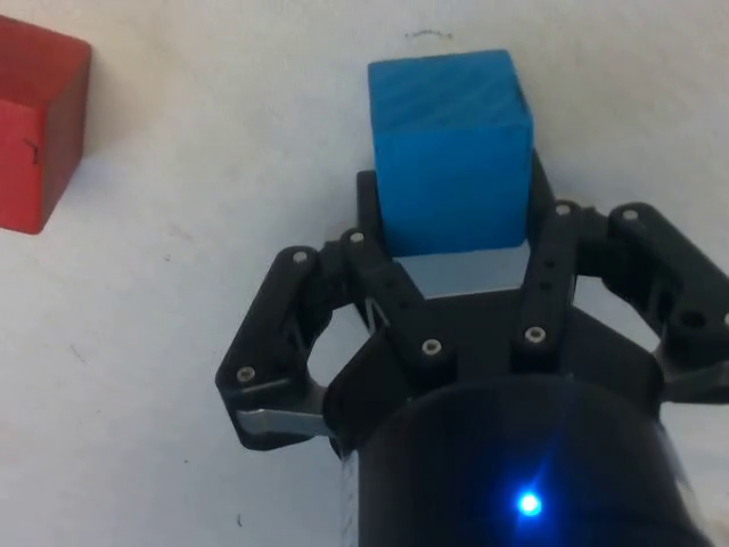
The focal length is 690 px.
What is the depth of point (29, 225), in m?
0.229
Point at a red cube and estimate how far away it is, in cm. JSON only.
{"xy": [43, 63], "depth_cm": 22.0}
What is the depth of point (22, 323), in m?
0.328
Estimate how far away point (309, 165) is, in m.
0.272
